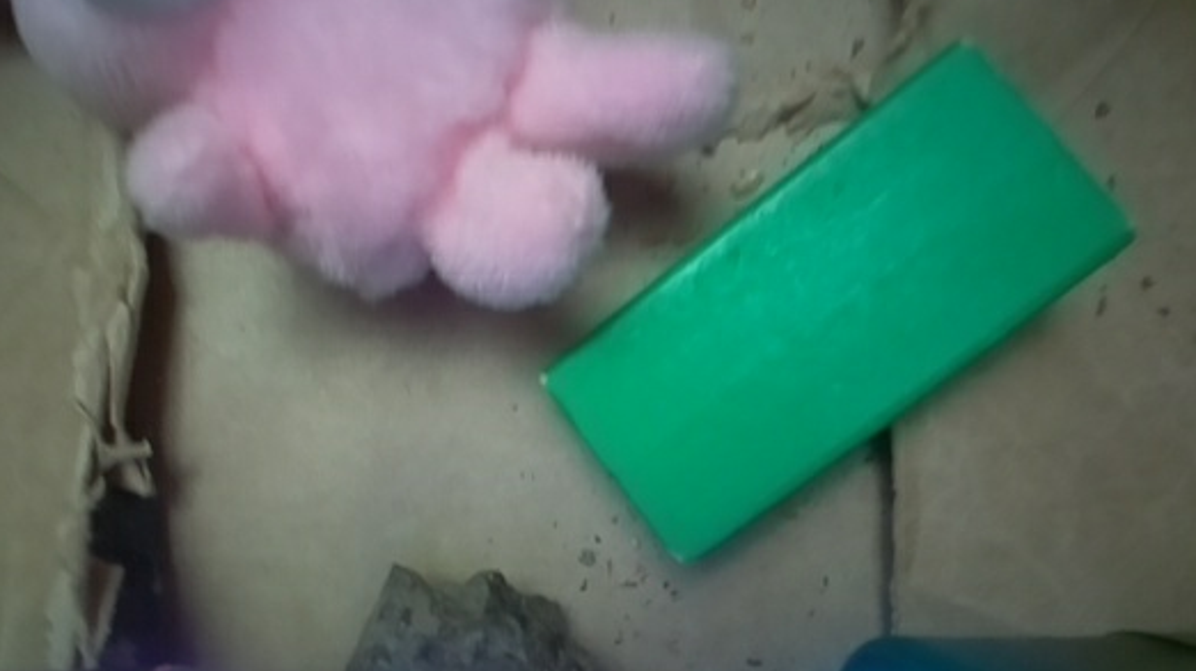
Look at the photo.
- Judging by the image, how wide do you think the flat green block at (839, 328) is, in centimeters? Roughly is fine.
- 3 cm
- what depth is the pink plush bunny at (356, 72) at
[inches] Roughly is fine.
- 3 in
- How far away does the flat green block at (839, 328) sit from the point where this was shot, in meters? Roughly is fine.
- 0.08 m
